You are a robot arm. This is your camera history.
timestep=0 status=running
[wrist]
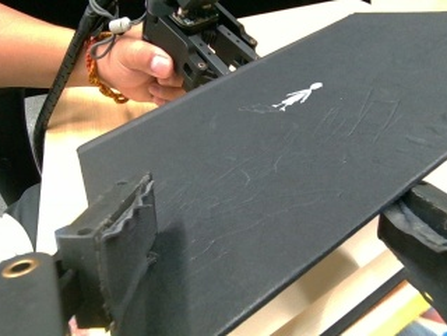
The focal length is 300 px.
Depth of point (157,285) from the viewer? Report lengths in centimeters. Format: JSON {"estimate_cm": 8.7}
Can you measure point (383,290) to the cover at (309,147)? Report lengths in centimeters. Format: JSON {"estimate_cm": 13.6}
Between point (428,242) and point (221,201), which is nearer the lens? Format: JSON {"estimate": "point (428,242)"}
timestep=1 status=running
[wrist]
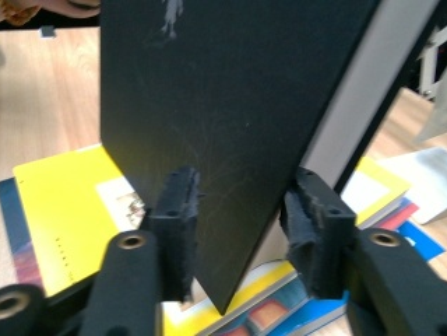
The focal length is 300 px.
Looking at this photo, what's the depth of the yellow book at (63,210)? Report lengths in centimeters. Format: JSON {"estimate_cm": 16.6}
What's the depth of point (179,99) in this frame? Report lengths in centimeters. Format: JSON {"estimate_cm": 12.9}
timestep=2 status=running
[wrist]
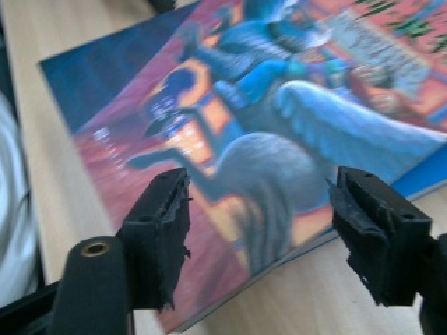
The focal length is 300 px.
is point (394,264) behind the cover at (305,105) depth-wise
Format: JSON {"estimate": false}
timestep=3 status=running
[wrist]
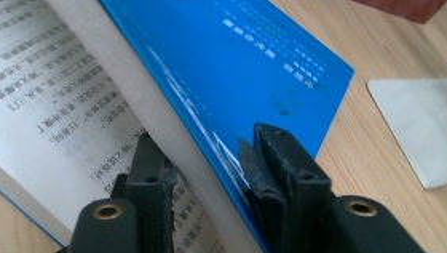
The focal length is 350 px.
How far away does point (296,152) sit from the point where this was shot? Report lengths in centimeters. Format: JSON {"estimate_cm": 8.7}
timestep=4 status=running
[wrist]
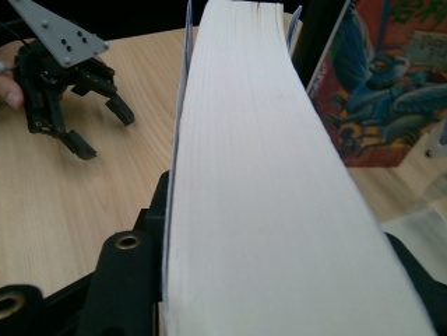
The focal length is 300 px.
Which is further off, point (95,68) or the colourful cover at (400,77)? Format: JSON {"estimate": "point (95,68)"}
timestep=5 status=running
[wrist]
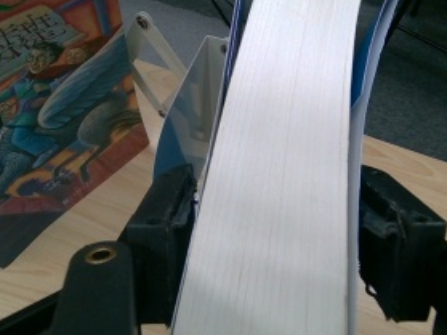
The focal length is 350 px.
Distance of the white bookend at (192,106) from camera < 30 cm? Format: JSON {"estimate": true}
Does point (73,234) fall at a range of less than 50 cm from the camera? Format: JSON {"estimate": true}
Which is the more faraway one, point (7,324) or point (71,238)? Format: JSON {"estimate": "point (71,238)"}
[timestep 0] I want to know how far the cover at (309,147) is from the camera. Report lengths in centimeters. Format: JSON {"estimate_cm": 12.7}
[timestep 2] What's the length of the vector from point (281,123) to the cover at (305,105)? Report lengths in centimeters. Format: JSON {"estimate_cm": 1.8}
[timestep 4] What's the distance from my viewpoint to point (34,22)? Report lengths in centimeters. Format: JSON {"estimate_cm": 27.0}
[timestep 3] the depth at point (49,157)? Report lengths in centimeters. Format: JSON {"estimate_cm": 12.6}
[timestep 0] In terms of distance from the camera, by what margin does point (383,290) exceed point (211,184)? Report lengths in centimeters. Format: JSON {"estimate_cm": 6.9}
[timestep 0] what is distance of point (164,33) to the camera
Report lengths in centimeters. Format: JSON {"estimate_cm": 24.8}
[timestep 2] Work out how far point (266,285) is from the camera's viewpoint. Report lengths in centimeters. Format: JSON {"estimate_cm": 16.8}
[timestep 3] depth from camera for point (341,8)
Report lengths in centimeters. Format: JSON {"estimate_cm": 30.6}
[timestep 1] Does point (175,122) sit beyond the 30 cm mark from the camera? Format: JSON {"estimate": false}
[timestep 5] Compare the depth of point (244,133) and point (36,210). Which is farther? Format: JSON {"estimate": "point (36,210)"}
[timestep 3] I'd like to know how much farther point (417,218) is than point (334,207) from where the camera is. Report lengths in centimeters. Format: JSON {"estimate_cm": 14.3}
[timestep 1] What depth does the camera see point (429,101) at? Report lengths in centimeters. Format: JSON {"estimate_cm": 48.6}
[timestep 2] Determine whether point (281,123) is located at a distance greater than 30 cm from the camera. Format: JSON {"estimate": false}
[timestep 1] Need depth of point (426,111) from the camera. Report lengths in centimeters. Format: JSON {"estimate_cm": 45.9}
